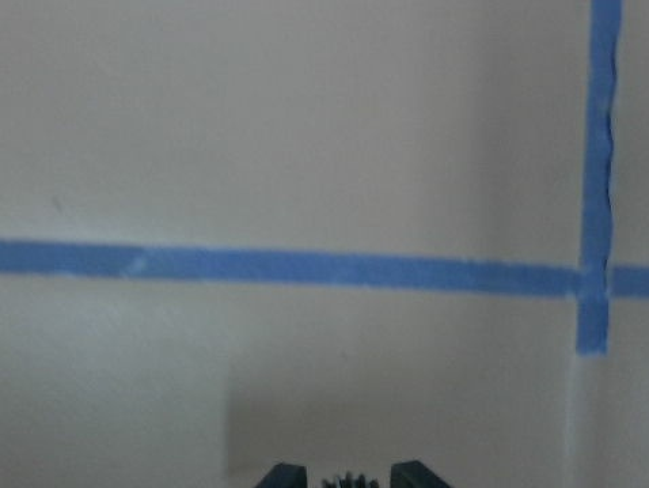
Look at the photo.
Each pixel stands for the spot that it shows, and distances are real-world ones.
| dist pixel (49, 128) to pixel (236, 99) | 2 in |
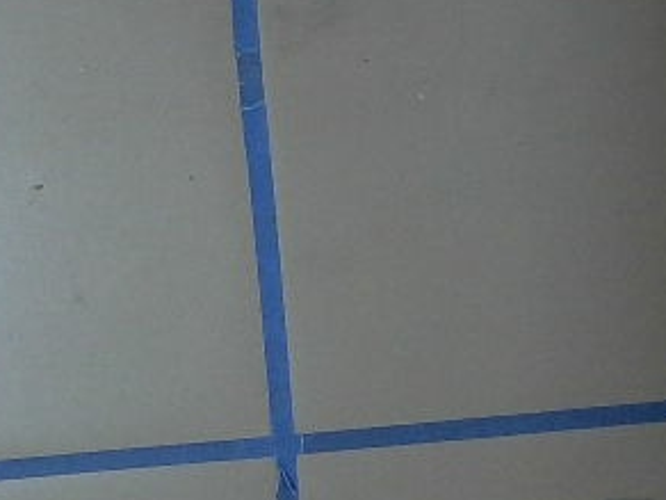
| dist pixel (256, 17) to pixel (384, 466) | 8 in |
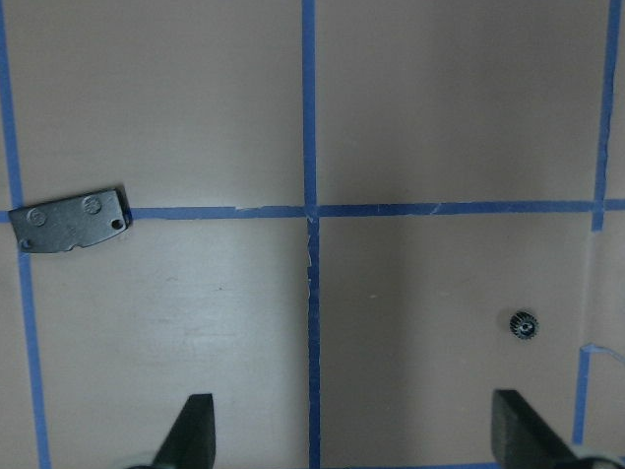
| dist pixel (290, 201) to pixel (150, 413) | 9 in |
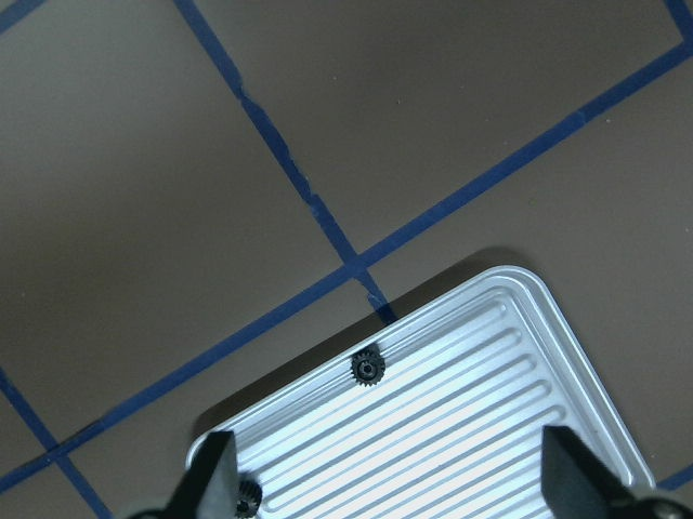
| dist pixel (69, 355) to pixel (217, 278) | 4 in |
